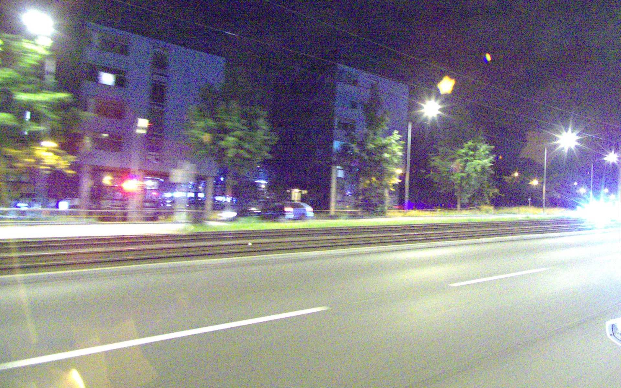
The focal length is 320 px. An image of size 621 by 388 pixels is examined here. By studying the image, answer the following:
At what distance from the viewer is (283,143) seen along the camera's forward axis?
6409cm

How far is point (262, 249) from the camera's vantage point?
8299mm

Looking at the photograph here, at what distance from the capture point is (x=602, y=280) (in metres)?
5.94

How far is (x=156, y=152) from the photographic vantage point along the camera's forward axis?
3569 centimetres

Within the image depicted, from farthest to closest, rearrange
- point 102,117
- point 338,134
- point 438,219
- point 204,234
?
1. point 338,134
2. point 102,117
3. point 438,219
4. point 204,234

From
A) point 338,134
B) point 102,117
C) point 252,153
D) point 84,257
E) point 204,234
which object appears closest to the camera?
point 84,257

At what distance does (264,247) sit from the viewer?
8284 millimetres

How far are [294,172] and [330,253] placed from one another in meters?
51.1

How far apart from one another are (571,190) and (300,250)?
89927 mm

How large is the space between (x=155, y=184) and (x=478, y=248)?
40926 millimetres

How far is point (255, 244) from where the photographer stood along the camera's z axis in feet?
31.5

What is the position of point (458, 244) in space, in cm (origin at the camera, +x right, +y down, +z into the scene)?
(452, 144, 988)

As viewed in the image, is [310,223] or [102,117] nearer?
[310,223]

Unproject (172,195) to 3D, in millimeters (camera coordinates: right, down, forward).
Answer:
(-18605, -147, 42247)

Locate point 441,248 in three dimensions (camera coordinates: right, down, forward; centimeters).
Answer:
(367, 142, 911)

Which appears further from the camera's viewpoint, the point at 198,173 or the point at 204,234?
the point at 198,173

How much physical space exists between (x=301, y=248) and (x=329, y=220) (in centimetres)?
878

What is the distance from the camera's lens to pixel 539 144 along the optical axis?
66.7 metres

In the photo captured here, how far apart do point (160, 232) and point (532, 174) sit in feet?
249

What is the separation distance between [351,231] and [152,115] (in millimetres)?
30686

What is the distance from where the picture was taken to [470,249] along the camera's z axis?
9.02 m

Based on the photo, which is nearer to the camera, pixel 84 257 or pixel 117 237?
pixel 84 257

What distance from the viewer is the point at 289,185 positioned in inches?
2184
